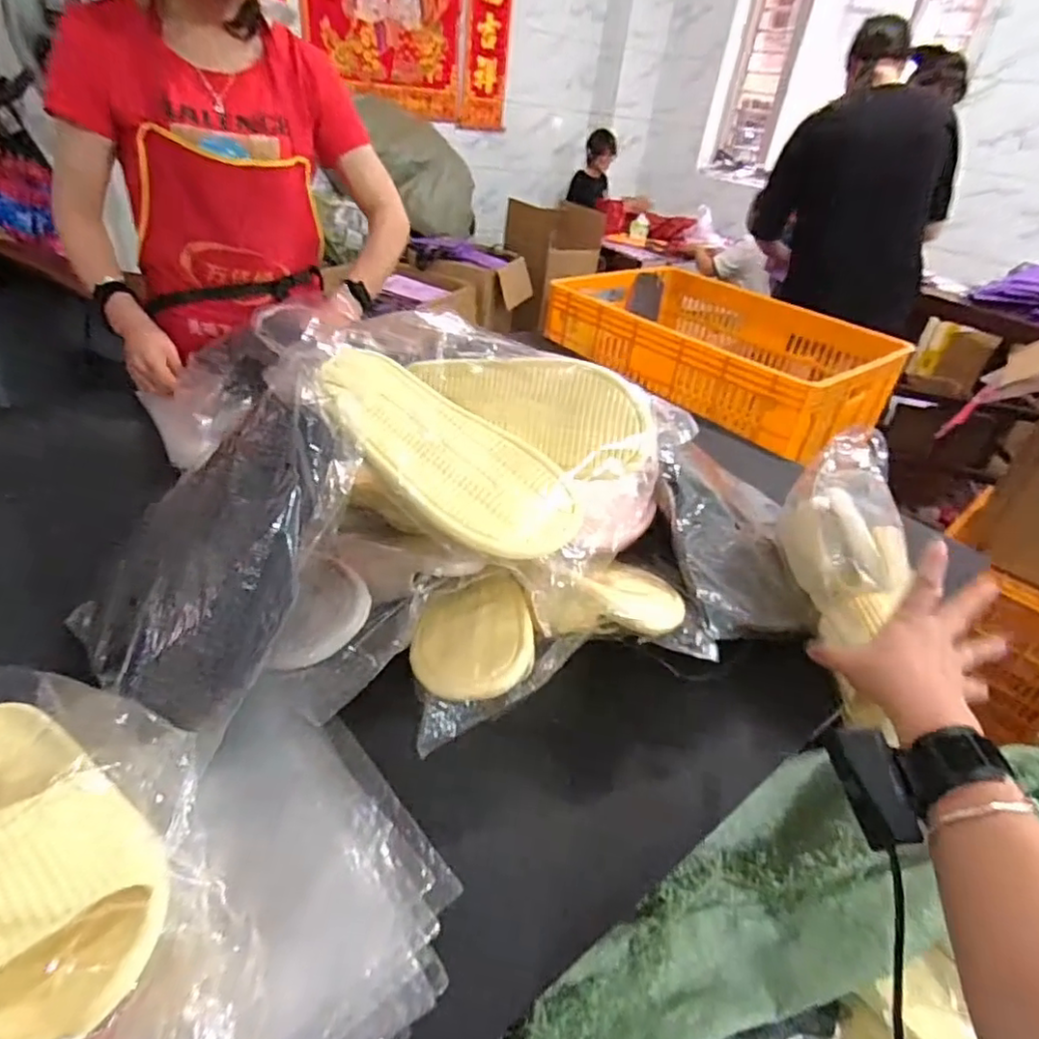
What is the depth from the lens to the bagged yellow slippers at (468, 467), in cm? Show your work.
Opposite edges: (327, 408), (656, 427)
Actual size parallel to the image plane ~ 28.8 cm
Size in pixels = sqrt((656 - 327)**2 + (427 - 408)**2) = 330 px
Focal length ~ 610 px
Depth = focal length * actual size / size in pixels = 610 * 28.8 / 330 = 53.2 cm
